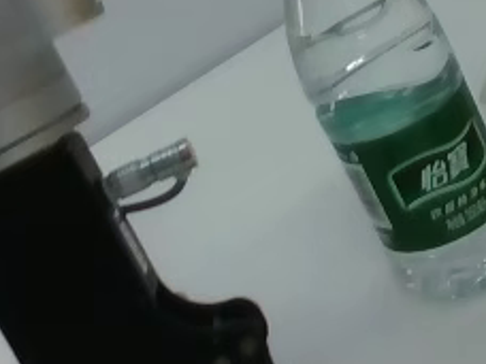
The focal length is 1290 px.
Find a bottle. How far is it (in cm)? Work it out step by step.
Location: (382, 79)
Endpoints: (318, 119), (450, 54)
Apparent span = sqrt((450 - 318)^2 + (119 - 54)^2) = 147 px
True span: about 5.8 cm
Depth = focal length * true span / apparent span = 1290 * 5.8 / 147 = 50.9 cm
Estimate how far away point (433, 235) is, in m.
0.512
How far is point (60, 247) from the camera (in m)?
0.352
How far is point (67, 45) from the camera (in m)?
0.911
